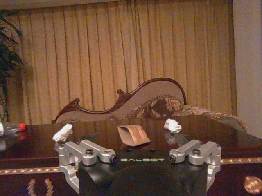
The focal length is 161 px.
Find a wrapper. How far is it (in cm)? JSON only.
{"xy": [133, 135], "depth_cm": 43.6}
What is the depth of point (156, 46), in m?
2.50
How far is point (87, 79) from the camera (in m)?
2.55
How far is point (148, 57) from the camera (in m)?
2.50
